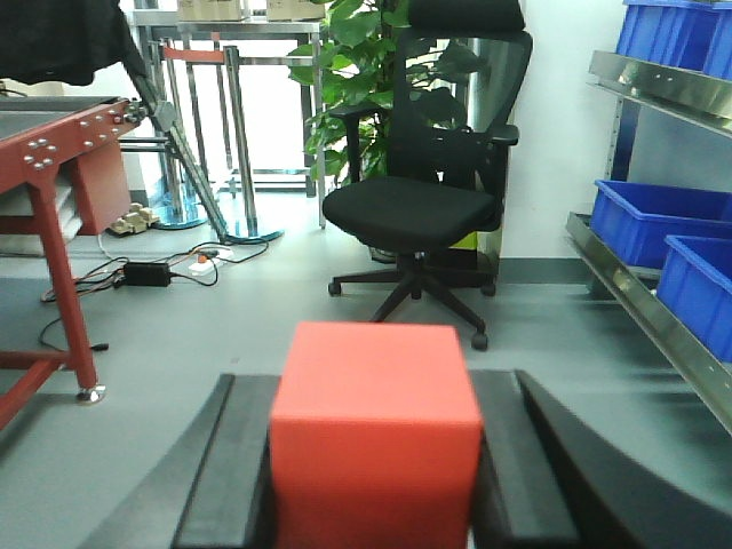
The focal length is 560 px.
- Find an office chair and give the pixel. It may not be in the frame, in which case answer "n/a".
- (418, 206)
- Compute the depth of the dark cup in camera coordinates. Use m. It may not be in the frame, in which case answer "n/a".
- n/a
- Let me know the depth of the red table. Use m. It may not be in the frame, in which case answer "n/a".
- Approximately 1.45 meters
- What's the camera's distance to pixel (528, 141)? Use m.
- Approximately 2.07 meters
